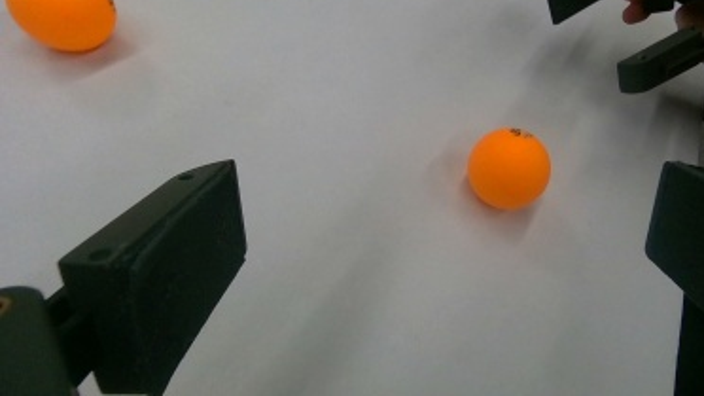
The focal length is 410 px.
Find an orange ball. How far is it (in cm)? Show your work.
Location: (508, 162)
Edges: (468, 169), (549, 169)
Size in the image = 549 - 468 = 81 px
Physical size ≈ 3.7 cm
Distance = focal length · physical size / size in the image = 410 · 3.7 / 81 = 18.7 cm
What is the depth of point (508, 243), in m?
0.204
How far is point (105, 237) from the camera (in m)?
0.062
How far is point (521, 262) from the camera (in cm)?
19.9
